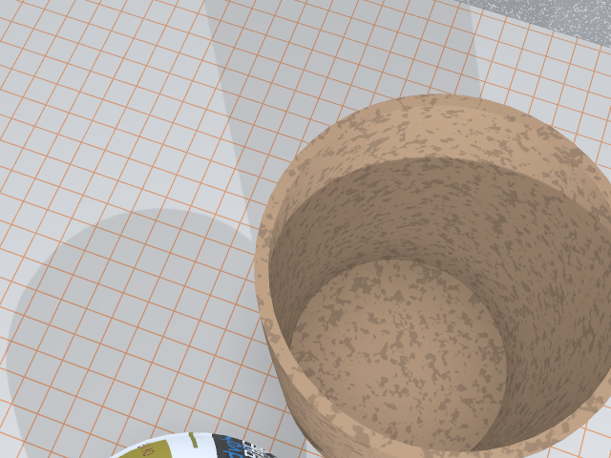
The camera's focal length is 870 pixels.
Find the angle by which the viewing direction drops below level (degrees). 70°.
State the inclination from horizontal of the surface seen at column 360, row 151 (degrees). 89°.
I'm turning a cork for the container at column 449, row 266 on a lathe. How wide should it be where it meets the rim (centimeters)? 13cm.
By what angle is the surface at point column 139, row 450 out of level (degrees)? 83°.
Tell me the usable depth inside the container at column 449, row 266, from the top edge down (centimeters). 16cm.
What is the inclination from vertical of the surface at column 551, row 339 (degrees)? 2°.
